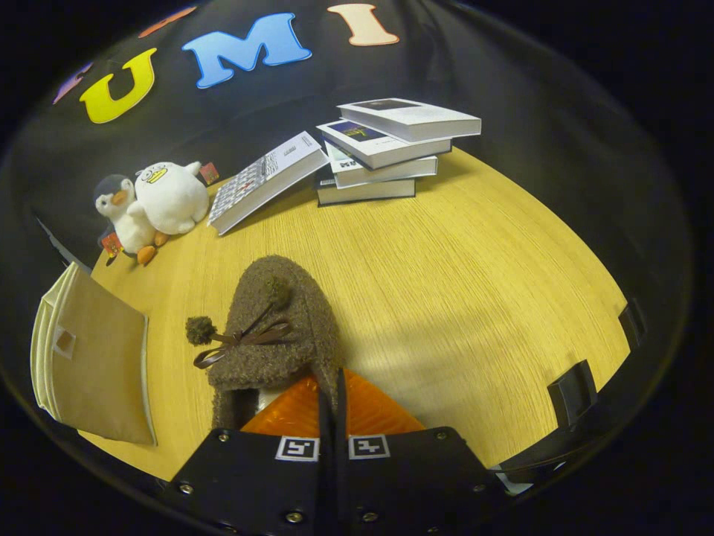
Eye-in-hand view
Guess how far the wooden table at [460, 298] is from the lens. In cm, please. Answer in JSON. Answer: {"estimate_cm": 26.4}
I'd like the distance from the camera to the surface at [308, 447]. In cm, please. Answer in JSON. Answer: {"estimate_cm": 6.3}
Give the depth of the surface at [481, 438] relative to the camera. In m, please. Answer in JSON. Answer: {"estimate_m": 0.158}
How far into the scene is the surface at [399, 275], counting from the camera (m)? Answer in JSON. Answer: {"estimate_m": 0.296}
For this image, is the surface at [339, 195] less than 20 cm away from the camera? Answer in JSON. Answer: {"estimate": false}
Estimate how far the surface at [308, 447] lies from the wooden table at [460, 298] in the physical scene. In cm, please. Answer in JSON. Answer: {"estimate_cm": 24.5}
